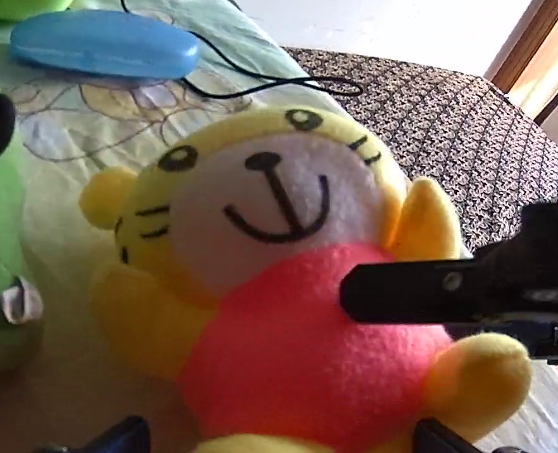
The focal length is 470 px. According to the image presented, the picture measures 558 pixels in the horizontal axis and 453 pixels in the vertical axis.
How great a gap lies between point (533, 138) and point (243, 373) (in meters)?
1.04

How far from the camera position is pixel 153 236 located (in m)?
0.15

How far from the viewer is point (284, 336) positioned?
12.9 centimetres

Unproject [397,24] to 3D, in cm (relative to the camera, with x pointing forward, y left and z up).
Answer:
(85.8, -22.9, 41.1)

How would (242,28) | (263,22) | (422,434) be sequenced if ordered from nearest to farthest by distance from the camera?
(422,434), (242,28), (263,22)

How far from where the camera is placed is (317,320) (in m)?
0.13

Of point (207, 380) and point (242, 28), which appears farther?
point (242, 28)

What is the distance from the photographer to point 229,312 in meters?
0.14

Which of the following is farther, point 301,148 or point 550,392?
point 550,392

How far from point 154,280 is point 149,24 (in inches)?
9.71

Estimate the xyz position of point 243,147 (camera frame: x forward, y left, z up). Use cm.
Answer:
(16.4, 1.2, 2.8)

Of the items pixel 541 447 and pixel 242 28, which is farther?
pixel 242 28

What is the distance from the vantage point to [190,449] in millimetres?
157

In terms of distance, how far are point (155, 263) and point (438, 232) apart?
98 mm

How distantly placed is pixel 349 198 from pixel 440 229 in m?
0.03

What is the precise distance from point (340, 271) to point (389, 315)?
0.03 m

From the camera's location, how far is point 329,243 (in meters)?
0.15

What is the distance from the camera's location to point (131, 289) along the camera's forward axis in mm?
146

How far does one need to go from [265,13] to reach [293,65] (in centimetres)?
34.9

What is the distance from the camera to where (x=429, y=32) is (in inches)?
36.13

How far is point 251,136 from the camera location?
0.17 m

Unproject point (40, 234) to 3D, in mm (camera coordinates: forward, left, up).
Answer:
(206, 114, 0)

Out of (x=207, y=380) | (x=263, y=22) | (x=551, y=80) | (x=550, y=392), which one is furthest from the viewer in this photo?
(x=551, y=80)
